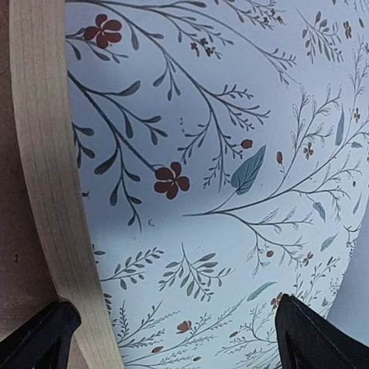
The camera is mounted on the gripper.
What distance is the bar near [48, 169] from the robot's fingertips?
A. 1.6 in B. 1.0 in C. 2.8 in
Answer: C
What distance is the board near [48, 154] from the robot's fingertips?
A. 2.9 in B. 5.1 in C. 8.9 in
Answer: A
